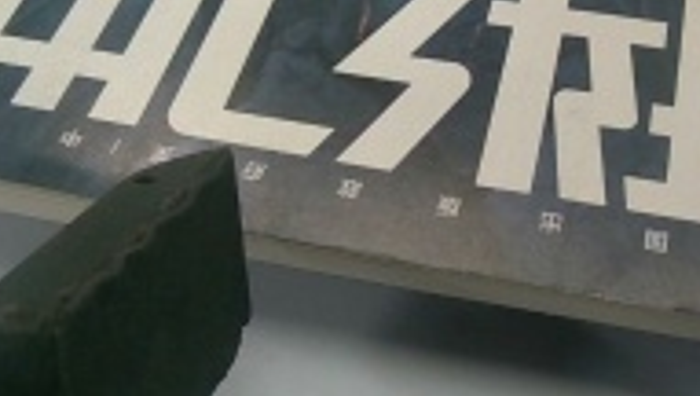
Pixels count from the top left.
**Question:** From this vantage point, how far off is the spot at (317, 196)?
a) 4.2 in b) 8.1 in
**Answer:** a) 4.2 in

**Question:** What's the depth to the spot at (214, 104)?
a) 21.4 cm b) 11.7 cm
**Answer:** b) 11.7 cm

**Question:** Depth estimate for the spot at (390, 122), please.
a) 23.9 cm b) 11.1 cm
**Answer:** b) 11.1 cm

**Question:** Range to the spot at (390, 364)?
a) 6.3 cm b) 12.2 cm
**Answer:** b) 12.2 cm

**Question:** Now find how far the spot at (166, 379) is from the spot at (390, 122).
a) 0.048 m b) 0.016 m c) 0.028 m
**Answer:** a) 0.048 m

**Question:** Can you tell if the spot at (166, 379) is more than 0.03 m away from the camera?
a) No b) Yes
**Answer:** b) Yes

